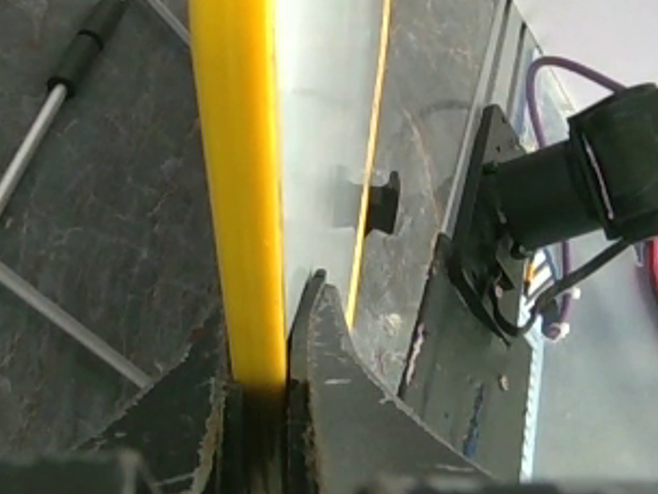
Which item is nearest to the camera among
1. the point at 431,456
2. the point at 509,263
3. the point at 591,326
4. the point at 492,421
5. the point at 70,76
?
the point at 431,456

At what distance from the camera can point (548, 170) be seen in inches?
21.62

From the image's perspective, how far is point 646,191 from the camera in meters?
0.498

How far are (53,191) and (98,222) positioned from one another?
0.066 ft

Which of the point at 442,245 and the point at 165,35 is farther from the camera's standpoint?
the point at 442,245

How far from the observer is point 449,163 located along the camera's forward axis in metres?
0.560

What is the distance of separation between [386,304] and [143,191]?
0.166m

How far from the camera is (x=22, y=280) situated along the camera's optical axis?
25.3cm

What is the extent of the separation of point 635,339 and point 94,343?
2.060 ft

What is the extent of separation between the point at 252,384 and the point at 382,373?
31.5cm

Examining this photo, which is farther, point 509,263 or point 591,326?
point 591,326

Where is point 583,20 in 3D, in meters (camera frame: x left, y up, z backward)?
(-0.243, 0.217, -0.815)

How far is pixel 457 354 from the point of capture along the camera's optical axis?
1.575 feet

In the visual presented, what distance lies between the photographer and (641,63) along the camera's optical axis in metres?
0.840

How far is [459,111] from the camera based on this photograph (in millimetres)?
604

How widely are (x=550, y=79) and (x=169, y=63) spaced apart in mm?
574

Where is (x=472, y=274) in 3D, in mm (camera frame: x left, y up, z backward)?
(-85, -16, -514)

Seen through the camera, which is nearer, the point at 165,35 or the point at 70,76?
the point at 70,76

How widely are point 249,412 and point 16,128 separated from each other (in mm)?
199

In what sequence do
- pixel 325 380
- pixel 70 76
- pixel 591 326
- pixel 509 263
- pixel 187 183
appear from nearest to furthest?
1. pixel 325 380
2. pixel 70 76
3. pixel 187 183
4. pixel 509 263
5. pixel 591 326

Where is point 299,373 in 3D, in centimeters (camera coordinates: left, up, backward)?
(0.4, -1.5, -10.5)

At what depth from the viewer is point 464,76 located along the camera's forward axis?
0.636 m

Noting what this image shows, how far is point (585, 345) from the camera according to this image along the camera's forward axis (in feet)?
2.195
